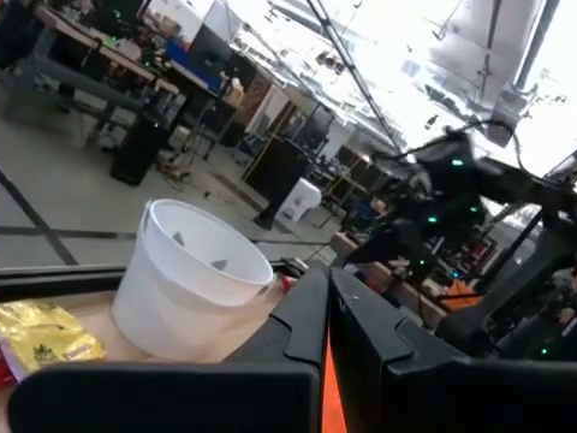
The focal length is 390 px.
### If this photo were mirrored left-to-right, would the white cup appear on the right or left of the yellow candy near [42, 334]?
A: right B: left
B: left

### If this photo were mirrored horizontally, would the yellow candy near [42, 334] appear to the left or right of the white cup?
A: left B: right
B: right

